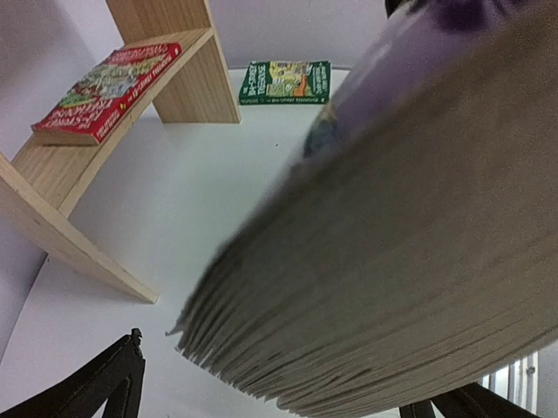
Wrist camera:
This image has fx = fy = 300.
Which of the surface at (89,199) and the surface at (154,310) is at the greater distance from the camera?
surface at (89,199)
the camera and the surface at (287,121) less than 79cm apart?
yes
How far does the surface at (119,102) lie from the point of view of this shot? (in cm) Digits only.
28.8
Out of the surface at (38,93) and the surface at (336,72), which is closer in?
surface at (38,93)
what depth is the surface at (154,37) at
(in cm) Digits only.
45.5
